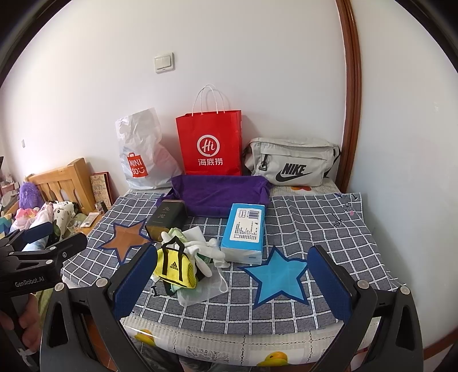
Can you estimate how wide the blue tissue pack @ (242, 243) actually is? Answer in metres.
0.090 metres
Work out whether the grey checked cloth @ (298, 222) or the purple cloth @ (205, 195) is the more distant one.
the purple cloth
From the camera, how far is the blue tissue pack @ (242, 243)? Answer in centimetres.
36.8 centimetres
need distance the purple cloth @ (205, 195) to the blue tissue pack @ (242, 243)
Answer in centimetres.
30.3 centimetres
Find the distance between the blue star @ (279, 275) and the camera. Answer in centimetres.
34.6 centimetres
